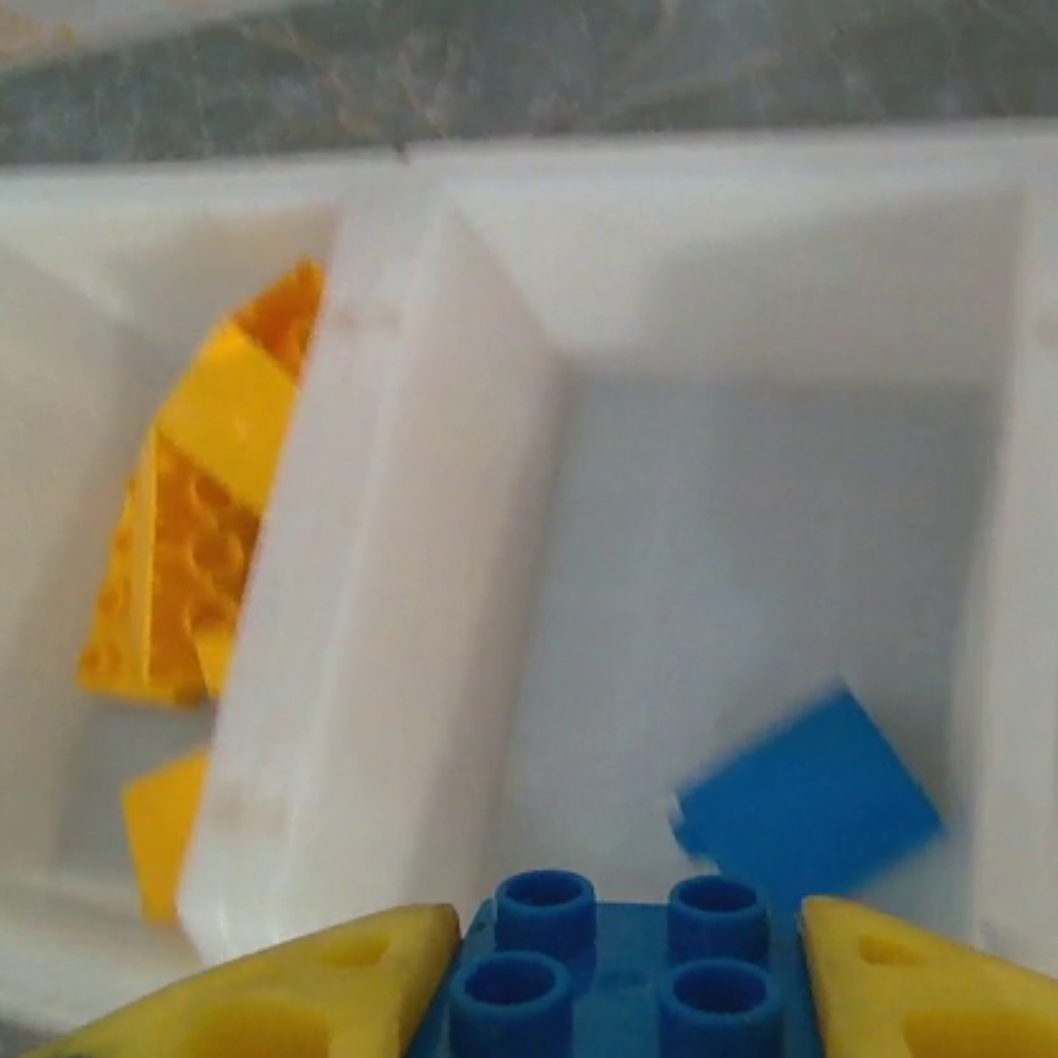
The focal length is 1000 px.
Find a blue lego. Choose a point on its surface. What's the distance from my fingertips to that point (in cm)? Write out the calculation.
Where the fingertips would meet: at (628, 953), depth ≈ 9.3 cm
Blue lego: at (633, 1051), depth ≈ 7.3 cm
Forward = object depth - fingertip depth = 7.3 - 9.3 = -2.0 cm
Right of the fingertips ≈ 0.0 cm
Down from the fingertips ≈ 0.0 cm
Distance = √(forward² + right² + down²) = √((-2.0)² + 0.0² + 0.0²) = 2.0 cm
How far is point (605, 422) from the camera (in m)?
0.245
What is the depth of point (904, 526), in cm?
21.9
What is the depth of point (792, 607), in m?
0.222
